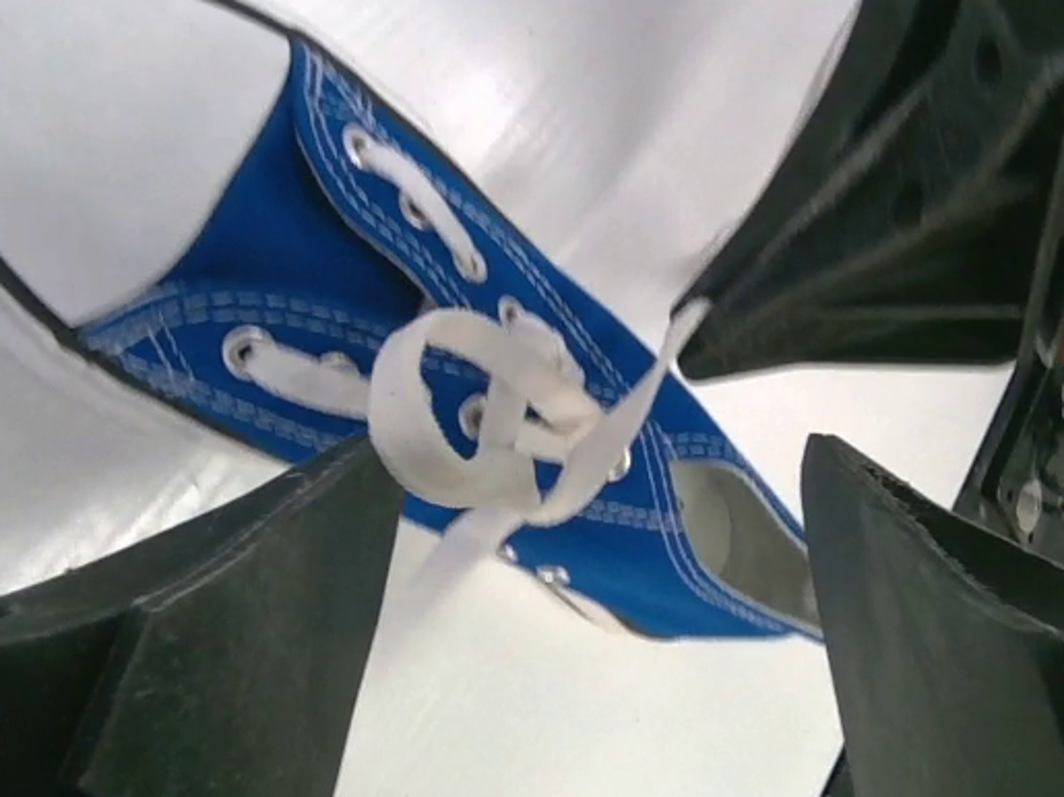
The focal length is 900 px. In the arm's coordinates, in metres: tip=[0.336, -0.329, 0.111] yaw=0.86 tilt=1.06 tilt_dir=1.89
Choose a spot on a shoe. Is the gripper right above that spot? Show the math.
Shoe: at (166, 197)
Where the gripper would land: (440, 415)
Gap right in the image ≈ -0.051 m
Gap up in the image ≈ 0.042 m
Image right, in the arm's axes = (cos(yaw), sin(yaw)) = (cos(0.86), sin(0.86)) = (0.652, 0.758)
Image up, in the arm's axes = (-sin(yaw), cos(yaw)) = (-0.758, 0.652)
Move = gap right × image right + gap up × image up = -0.051 × (0.652, 0.758) + 0.042 × (-0.758, 0.652) = (-0.065, -0.011) m
New position = tip + move = (0.336, -0.329) + (-0.065, -0.011) = (0.271, -0.340) m
Distance to move = √((-0.065)² + (-0.011)²) = 0.066 m
Lined up (within 0.02 m)? 0.066 ≥ 0.02, so no
